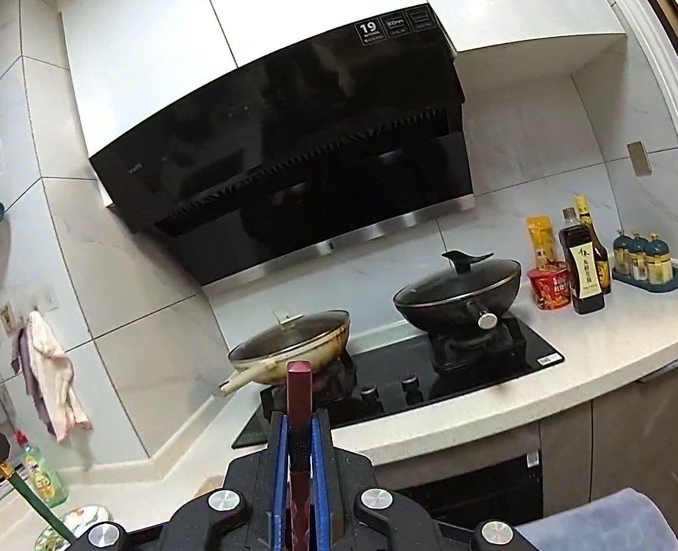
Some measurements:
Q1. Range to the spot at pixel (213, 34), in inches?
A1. 30.0 inches

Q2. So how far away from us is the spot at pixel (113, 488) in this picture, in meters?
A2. 0.719 meters

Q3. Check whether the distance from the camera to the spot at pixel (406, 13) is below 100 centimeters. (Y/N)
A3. Y

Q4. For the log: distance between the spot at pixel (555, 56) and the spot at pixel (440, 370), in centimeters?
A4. 90.7 centimeters

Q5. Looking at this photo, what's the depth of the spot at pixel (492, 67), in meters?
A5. 0.863 meters

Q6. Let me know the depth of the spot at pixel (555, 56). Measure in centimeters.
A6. 81.9 centimeters

